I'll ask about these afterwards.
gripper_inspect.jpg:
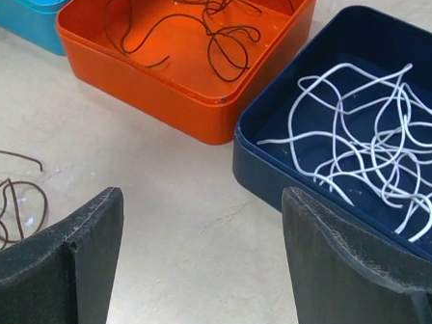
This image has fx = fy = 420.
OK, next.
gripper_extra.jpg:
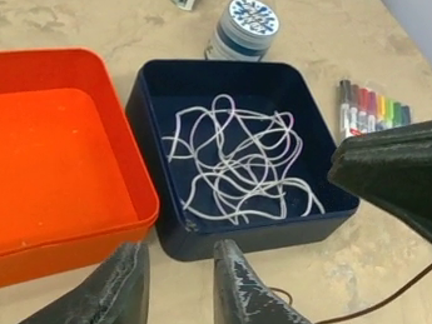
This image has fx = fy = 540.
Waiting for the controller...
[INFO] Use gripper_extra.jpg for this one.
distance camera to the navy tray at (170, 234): 450 mm
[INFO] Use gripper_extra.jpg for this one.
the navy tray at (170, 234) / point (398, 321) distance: 241 mm
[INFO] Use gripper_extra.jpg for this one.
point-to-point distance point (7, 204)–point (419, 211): 354 mm
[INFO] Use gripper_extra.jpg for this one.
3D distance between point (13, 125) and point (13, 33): 119 mm
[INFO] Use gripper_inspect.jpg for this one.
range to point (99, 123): 370 mm
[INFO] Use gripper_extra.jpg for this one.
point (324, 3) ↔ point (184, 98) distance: 330 mm
